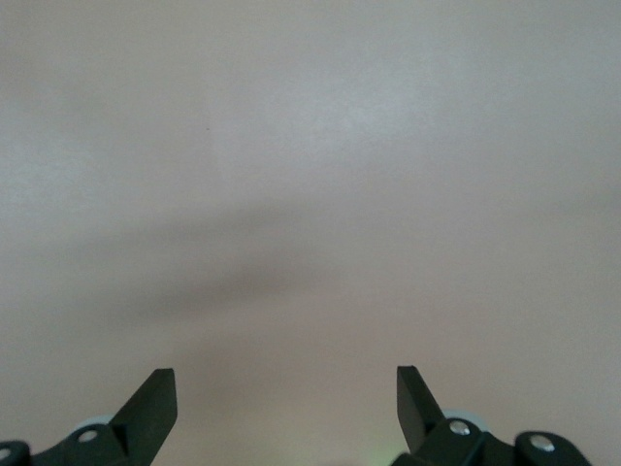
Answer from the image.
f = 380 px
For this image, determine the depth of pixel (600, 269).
632 mm
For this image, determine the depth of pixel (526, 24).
548 mm
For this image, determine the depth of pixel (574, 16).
549 mm
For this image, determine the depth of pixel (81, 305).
606 mm
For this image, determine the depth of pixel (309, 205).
589 mm
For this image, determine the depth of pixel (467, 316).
639 mm
